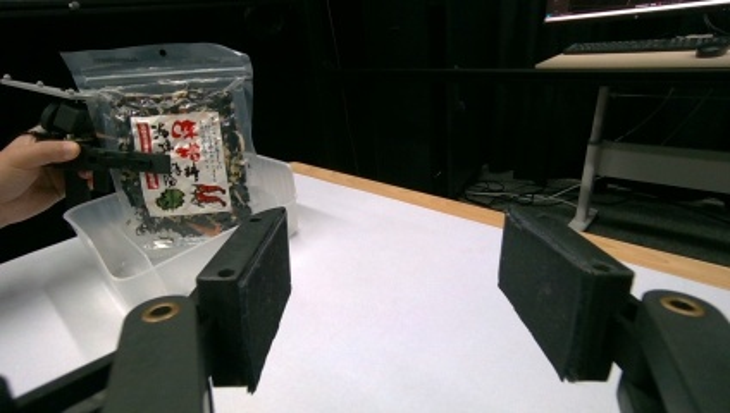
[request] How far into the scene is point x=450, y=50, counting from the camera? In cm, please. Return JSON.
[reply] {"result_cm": 162.0}
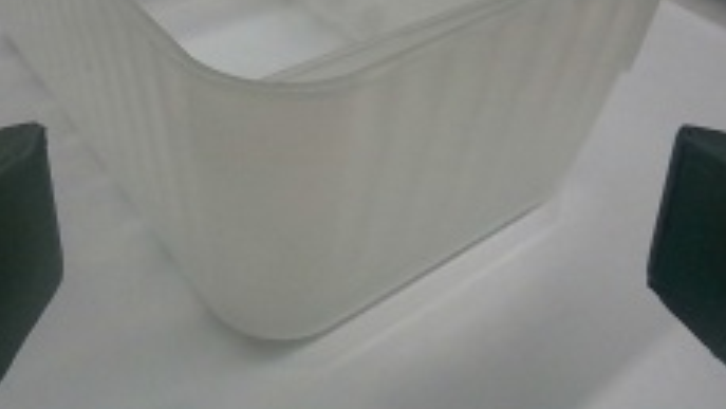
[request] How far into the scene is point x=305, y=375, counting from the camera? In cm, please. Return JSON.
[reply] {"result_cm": 17.9}
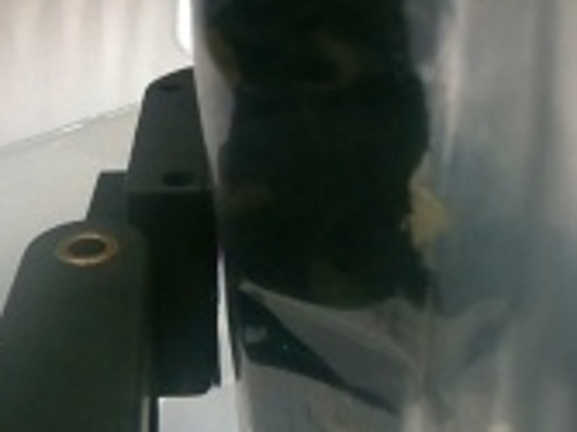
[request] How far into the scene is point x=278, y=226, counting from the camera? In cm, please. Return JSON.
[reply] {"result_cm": 7.6}
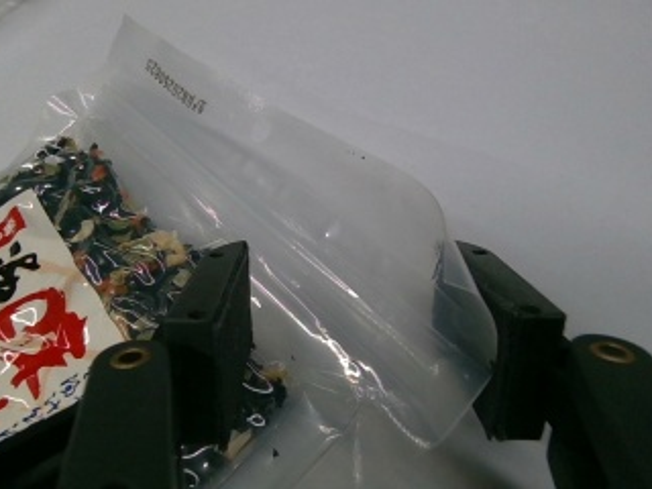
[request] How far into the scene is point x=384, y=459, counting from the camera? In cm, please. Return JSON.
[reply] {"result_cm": 8.3}
